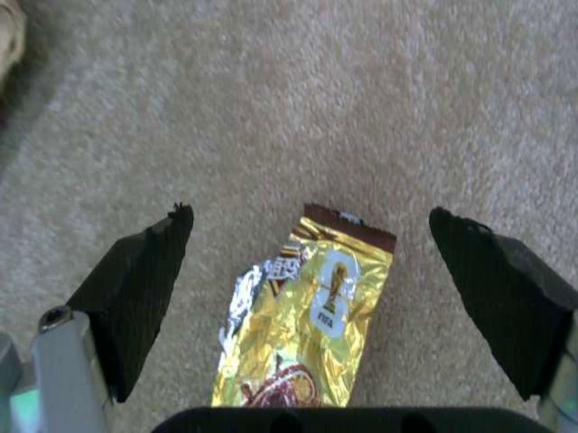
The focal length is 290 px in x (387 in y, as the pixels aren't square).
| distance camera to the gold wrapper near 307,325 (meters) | 0.155 |
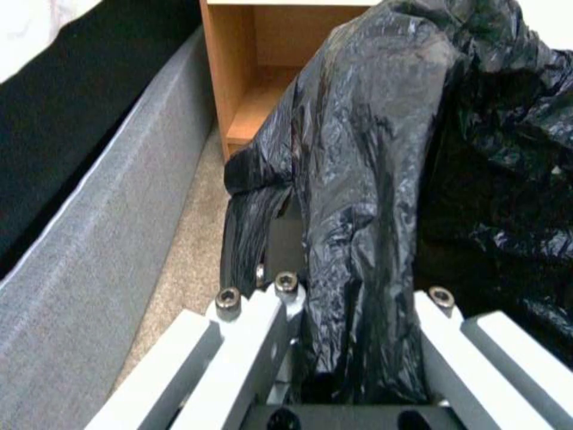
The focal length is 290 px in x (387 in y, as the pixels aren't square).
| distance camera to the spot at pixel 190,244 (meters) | 0.560 |
